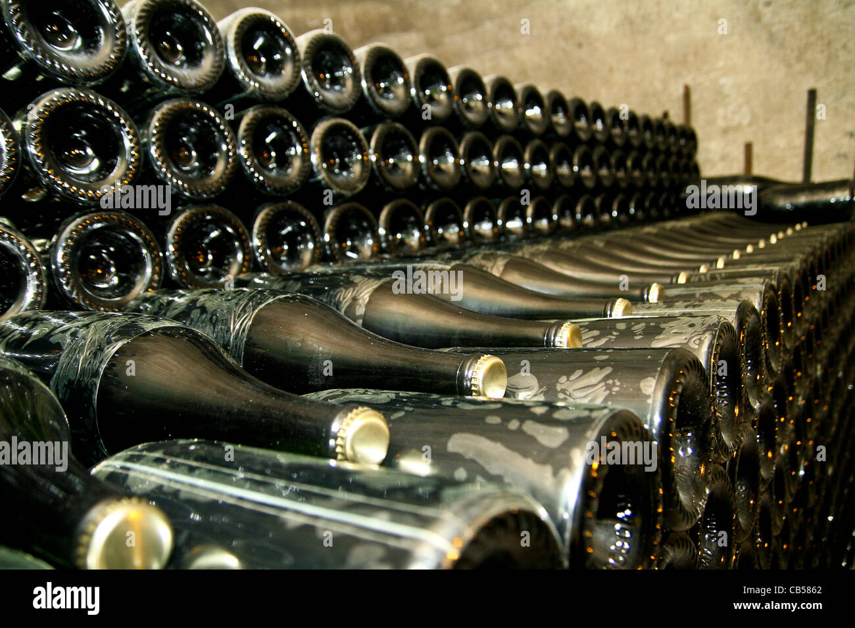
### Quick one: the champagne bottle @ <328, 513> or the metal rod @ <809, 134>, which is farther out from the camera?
metal rod

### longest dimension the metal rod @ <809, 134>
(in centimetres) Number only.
32.8

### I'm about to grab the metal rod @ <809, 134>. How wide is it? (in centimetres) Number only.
2.7

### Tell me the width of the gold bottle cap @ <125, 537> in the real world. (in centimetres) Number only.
3.3

